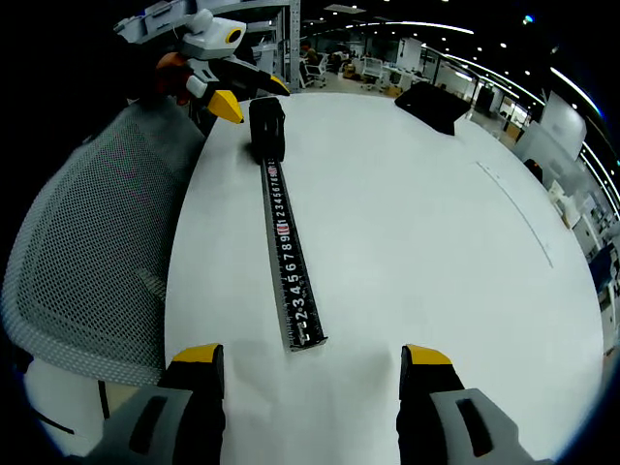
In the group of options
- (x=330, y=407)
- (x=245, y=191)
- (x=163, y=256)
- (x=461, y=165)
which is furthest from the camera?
(x=461, y=165)

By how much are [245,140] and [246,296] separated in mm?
266

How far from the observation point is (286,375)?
0.393 feet

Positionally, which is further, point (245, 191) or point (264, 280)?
point (245, 191)

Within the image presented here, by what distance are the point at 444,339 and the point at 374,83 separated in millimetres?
3919

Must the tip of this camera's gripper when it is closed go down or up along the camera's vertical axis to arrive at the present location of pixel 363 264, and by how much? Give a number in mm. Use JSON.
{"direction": "up", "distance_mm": 45}

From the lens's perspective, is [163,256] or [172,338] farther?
[163,256]

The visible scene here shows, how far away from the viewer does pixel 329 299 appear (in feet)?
0.505

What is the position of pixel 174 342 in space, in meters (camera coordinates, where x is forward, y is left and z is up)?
(0.123, 0.110, -0.077)

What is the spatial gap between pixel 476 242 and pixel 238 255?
0.884 ft

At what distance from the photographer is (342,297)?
0.155m

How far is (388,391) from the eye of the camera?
112 millimetres

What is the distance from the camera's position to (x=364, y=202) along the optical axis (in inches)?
8.54

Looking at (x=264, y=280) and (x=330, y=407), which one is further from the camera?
(x=264, y=280)

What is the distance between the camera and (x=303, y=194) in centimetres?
22.1

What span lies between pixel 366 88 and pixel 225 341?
378.7 cm

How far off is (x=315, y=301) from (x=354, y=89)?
346.7cm

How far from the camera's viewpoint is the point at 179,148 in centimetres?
25.9

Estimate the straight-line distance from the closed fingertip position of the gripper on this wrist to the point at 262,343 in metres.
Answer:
0.041

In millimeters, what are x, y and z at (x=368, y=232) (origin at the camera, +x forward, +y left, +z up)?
(193, -54, 12)

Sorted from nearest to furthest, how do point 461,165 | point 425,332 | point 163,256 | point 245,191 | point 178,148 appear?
point 425,332 < point 163,256 < point 245,191 < point 178,148 < point 461,165

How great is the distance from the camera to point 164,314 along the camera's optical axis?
146 millimetres

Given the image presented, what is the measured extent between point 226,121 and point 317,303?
1.406 feet

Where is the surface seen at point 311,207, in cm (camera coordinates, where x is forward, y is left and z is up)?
(20.9, 0.1, 3.9)

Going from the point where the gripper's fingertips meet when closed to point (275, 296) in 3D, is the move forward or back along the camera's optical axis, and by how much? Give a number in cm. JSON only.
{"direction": "forward", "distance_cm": 2.8}

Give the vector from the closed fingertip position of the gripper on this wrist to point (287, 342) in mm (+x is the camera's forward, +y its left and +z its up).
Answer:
(8, 22, -7)

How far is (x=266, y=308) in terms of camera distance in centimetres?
14.7
